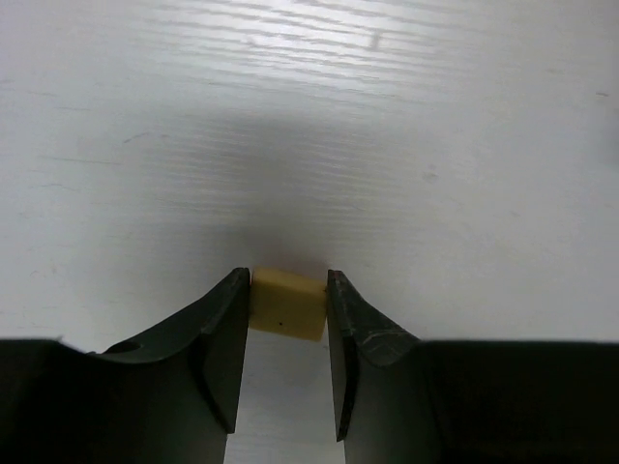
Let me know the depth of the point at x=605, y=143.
147 millimeters
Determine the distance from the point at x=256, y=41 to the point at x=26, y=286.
135 millimeters
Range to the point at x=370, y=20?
129 millimeters
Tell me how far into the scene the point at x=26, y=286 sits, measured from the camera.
156 millimeters
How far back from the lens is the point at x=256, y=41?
130 millimeters
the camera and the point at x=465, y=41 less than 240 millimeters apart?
Yes
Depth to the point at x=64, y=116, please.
135 millimeters
